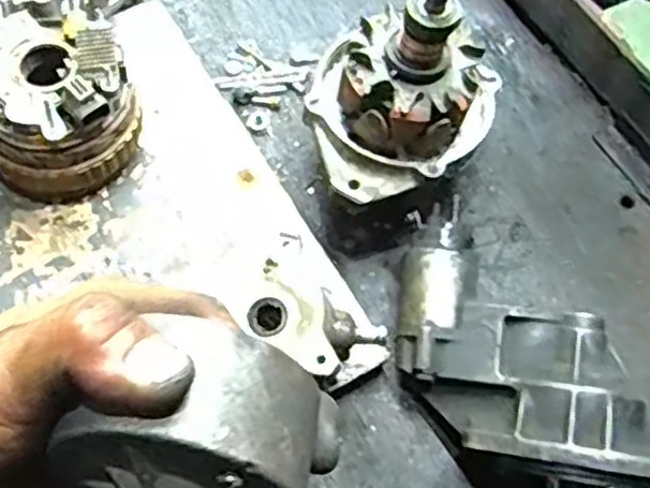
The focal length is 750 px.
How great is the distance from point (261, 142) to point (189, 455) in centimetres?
46.6

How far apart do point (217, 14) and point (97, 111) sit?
0.25 meters

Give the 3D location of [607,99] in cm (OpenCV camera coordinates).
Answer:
(25.3, -13.2, 70.8)

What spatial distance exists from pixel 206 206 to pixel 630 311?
13.32 inches

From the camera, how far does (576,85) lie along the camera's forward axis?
72.3cm

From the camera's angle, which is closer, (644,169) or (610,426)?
(610,426)

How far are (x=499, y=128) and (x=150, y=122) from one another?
30.8cm

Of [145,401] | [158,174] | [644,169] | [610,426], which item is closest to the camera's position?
[145,401]

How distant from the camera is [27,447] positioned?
0.21 meters

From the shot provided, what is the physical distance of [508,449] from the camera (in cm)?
47.3

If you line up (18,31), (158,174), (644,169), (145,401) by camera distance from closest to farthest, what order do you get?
(145,401) → (18,31) → (158,174) → (644,169)

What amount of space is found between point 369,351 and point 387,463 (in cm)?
7.8

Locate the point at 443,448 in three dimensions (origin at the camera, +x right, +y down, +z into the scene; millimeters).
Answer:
(81, 144, 552)

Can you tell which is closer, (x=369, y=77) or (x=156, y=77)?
(x=369, y=77)

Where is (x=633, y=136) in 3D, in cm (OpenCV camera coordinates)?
(26.6, -9.5, 68.8)

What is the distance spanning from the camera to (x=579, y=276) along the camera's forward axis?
2.044ft

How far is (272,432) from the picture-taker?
8.33 inches

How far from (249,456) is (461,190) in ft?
1.56

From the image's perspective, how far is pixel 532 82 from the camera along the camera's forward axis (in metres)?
0.71

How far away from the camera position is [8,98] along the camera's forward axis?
49.2 cm

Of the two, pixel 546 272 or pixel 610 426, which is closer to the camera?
pixel 610 426

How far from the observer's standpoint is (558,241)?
0.64 meters

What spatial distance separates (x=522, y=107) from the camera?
70.0 cm
